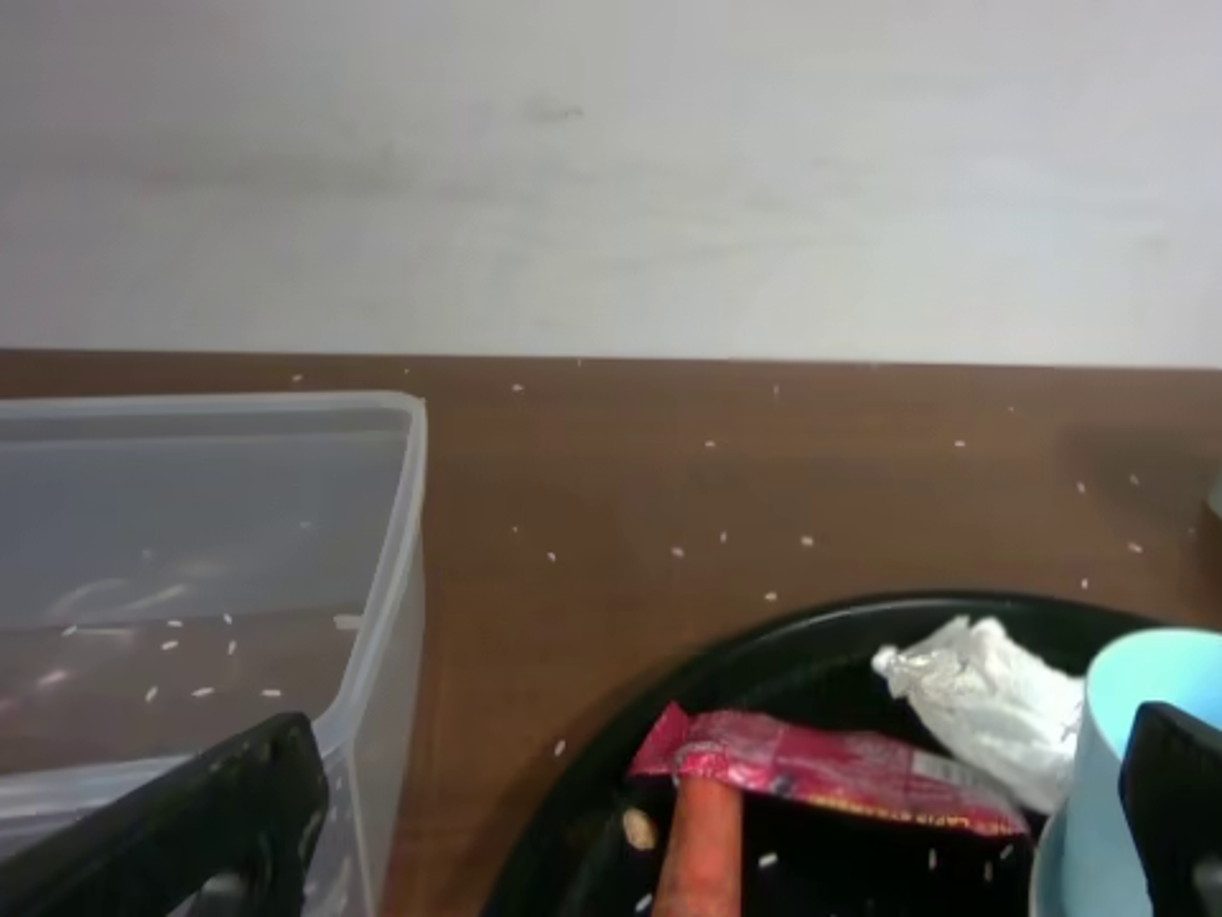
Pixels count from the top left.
Q: If the red wrapper were dragged vertically to the bottom of the photo, would the bottom-left quarter contain it?
A: No.
Q: Which side of the image centre has room free of the light-blue cup, left or right?
A: Left.
Q: Trimming the picture from its left side, which would disappear sooner: the red wrapper or the light-blue cup?
A: The red wrapper.
